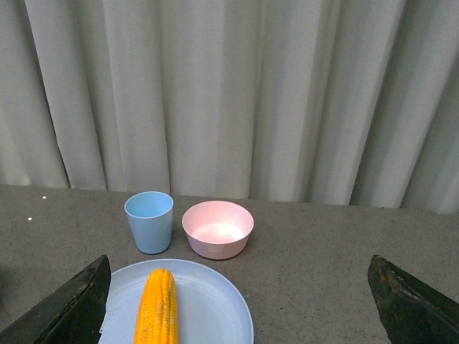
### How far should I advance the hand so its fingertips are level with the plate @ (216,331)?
Around 17.1 cm.

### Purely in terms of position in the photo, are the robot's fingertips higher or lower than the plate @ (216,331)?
Higher.

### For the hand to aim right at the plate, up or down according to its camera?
Down.

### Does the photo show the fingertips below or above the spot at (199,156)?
Below.

